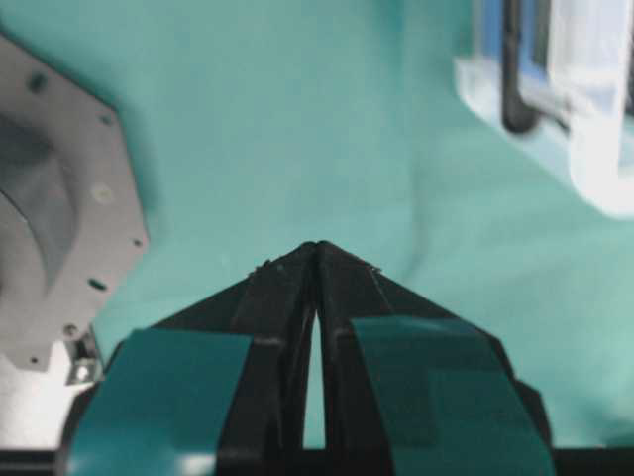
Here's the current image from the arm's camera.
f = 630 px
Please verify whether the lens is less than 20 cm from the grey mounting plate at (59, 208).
no

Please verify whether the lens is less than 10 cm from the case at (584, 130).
no

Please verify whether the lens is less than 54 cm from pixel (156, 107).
yes

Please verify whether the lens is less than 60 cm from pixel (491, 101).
yes

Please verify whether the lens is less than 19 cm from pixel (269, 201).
no

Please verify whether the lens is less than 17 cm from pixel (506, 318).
yes

